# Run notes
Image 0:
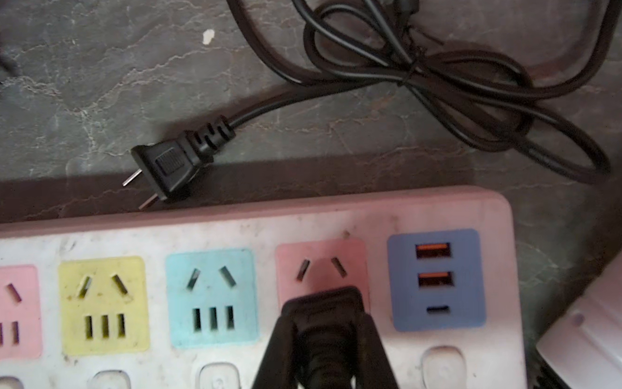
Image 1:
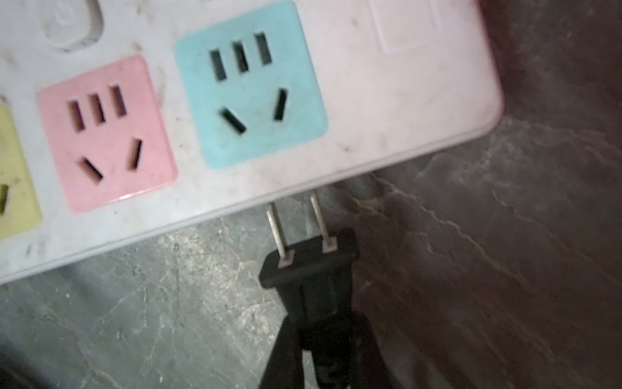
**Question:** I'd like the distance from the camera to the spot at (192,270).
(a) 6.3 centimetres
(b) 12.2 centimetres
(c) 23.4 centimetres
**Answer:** b

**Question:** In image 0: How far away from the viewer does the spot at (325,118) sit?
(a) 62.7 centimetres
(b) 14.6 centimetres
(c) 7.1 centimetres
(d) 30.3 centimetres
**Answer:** b

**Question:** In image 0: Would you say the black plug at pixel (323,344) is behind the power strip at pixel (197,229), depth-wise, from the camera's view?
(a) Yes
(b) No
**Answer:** b

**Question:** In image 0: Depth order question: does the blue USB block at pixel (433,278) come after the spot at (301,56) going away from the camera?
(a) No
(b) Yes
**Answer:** a

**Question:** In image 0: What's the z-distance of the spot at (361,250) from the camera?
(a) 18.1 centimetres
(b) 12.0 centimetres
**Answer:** b

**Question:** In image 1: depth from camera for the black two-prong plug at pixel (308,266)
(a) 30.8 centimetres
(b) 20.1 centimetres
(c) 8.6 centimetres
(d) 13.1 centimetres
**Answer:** c

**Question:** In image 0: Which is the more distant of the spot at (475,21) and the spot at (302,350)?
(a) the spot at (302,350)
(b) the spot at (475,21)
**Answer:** b

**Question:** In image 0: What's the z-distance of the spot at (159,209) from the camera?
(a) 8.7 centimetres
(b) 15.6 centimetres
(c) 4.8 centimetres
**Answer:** b

